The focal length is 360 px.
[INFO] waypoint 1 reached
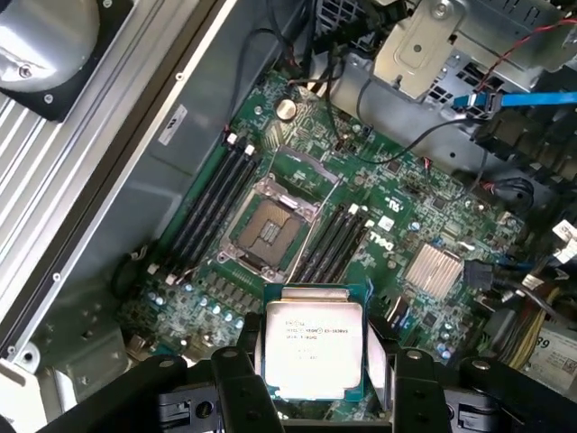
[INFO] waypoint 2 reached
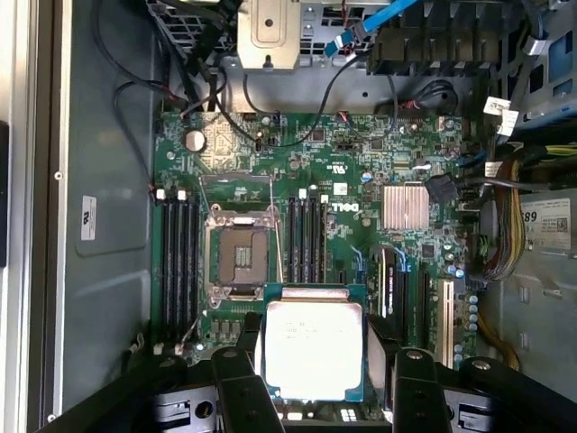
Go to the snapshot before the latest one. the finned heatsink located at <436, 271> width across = 5 cm
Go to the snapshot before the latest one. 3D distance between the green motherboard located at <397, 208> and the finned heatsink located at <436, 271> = 7 cm
